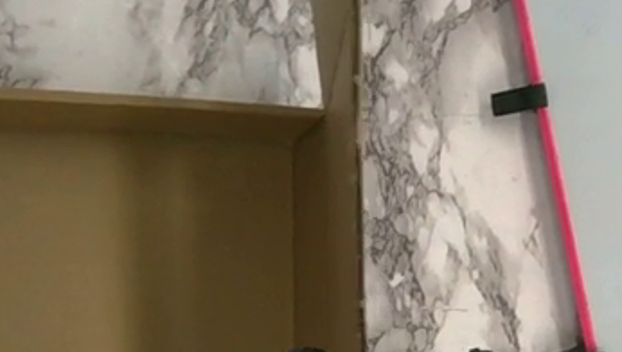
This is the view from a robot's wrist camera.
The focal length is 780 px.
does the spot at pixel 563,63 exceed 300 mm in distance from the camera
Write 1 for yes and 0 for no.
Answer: 1
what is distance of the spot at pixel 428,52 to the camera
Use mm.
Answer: Close to 438 mm.
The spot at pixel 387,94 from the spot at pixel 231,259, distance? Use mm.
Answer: Looks like 123 mm.
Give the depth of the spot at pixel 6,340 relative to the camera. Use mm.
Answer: It's about 371 mm away.
